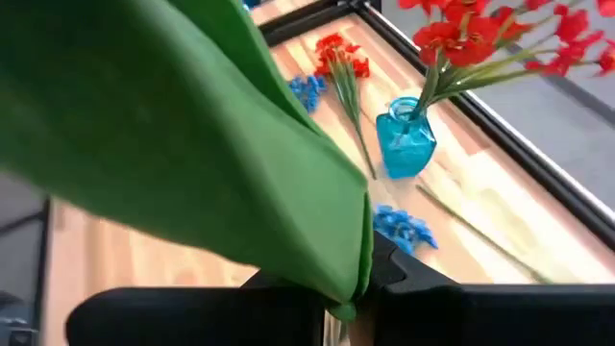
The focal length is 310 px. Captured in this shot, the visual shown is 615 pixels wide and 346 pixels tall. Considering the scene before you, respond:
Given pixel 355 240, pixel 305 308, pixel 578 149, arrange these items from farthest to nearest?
pixel 578 149 > pixel 355 240 > pixel 305 308

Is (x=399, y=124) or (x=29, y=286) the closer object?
(x=399, y=124)

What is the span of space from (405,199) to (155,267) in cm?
38.7

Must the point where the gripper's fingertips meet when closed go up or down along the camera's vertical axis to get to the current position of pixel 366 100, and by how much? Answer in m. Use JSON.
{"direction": "up", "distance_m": 0.145}

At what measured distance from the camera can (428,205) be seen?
0.44 metres

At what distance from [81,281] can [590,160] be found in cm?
176.5

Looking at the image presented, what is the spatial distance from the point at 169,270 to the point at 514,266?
0.47 meters

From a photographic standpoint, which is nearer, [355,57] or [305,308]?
[305,308]

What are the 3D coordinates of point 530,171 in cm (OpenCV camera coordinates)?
(31.3, 0.3, 43.1)

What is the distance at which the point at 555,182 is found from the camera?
41.0 cm

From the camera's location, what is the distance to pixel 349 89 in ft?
1.84

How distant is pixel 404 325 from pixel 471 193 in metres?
0.44

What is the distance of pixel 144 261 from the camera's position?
477 mm

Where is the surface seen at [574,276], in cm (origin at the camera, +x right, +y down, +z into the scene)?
(31.2, 12.4, 36.0)

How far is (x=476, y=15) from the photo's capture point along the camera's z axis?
0.704 feet

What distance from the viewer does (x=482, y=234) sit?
0.41 meters

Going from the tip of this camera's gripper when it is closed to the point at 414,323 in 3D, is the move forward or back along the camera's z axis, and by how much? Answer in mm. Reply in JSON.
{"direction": "back", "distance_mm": 63}

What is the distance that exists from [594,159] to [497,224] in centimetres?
132.2

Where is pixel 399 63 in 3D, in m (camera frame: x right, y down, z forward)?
(0.181, -0.205, 0.605)

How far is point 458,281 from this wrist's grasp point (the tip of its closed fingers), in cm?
34.9

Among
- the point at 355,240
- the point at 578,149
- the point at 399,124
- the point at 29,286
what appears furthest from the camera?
the point at 578,149

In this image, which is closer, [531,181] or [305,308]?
[305,308]

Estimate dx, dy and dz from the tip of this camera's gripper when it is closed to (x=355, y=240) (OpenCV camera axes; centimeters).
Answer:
(0.2, -0.1, -3.1)

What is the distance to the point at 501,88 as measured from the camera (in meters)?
1.60

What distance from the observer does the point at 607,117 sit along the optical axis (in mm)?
1393

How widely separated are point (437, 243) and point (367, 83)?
1.061ft

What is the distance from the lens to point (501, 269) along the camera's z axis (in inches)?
14.93
